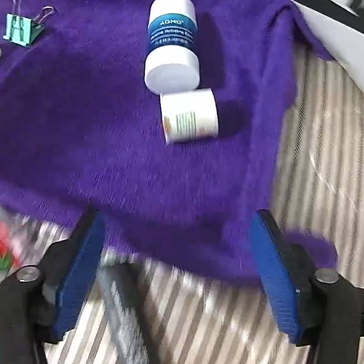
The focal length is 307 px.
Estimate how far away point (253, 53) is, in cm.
21.6
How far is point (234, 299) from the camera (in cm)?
14.7
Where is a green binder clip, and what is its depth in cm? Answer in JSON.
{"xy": [22, 28], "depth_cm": 24.7}
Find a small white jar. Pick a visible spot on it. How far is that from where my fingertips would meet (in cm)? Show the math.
Where the fingertips would meet: pixel (181, 221), depth ≈ 12.9 cm
Small white jar: pixel (189, 115), depth ≈ 17.2 cm
Forward = object depth - fingertip depth = 17.2 - 12.9 = 4.3 cm
Right of the fingertips ≈ 0.5 cm
Down from the fingertips ≈ -4.8 cm
Straight-line distance = √(forward² + right² + down²) = √(4.3² + 0.5² + (-4.8)²) = 6.5 cm
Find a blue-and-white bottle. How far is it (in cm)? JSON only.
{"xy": [173, 45], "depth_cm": 18.8}
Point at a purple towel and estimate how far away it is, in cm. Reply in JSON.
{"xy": [82, 117], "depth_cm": 20.9}
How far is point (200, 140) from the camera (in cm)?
19.1
